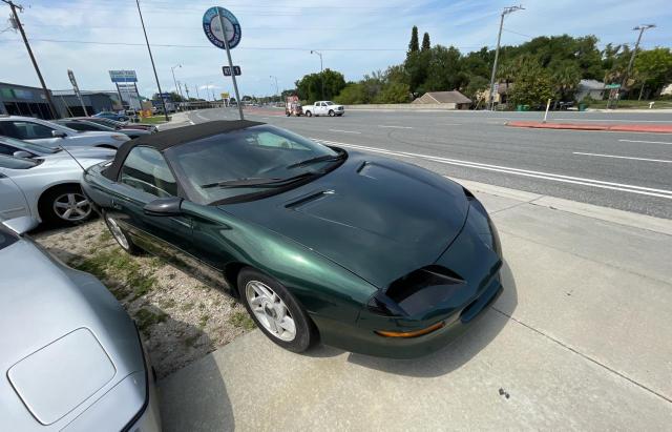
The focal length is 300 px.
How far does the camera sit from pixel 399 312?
1457 mm

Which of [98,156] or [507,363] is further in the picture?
[98,156]

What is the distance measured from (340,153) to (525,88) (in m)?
45.1

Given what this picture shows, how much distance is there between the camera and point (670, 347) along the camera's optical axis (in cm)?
175

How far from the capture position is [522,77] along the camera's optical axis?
38531 mm

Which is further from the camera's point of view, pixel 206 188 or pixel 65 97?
pixel 65 97

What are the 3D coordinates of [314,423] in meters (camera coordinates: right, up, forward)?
(-0.11, -1.06, 1.55)

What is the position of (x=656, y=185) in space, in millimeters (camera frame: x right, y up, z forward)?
(4870, 462, 4574)

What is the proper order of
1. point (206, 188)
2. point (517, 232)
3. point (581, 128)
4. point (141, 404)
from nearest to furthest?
point (141, 404)
point (206, 188)
point (517, 232)
point (581, 128)

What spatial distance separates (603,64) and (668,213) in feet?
281

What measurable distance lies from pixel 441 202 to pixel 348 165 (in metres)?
0.93

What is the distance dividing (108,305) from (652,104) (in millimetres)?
51063

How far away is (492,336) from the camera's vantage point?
193 centimetres

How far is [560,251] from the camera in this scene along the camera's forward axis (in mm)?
2752

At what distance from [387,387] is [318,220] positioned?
1.02m

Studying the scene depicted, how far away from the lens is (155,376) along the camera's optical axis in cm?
186

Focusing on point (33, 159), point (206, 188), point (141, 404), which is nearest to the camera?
point (141, 404)

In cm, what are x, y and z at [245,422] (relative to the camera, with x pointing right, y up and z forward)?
(-48, -108, 158)

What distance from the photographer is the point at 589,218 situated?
3.38 m

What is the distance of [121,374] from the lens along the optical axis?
3.99 ft

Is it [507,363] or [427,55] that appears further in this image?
[427,55]

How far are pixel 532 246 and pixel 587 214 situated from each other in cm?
120

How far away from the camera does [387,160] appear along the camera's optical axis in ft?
10.1
